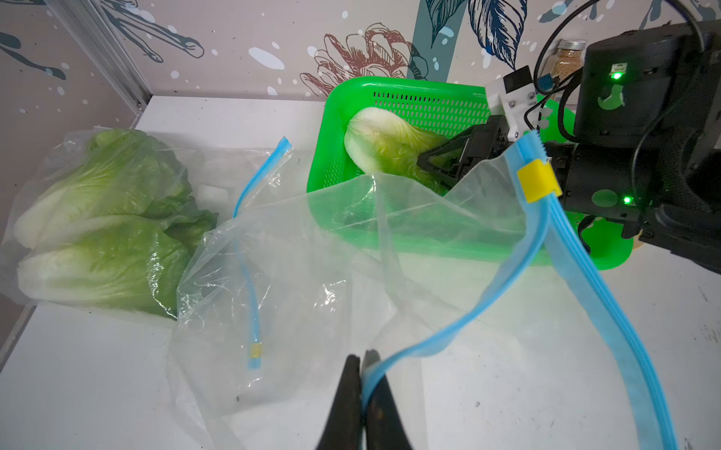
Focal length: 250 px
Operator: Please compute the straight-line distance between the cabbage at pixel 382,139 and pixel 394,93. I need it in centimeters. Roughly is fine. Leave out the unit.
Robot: 10
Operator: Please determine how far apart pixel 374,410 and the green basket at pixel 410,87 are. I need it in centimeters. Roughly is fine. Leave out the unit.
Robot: 41
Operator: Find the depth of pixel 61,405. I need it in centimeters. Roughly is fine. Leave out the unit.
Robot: 26
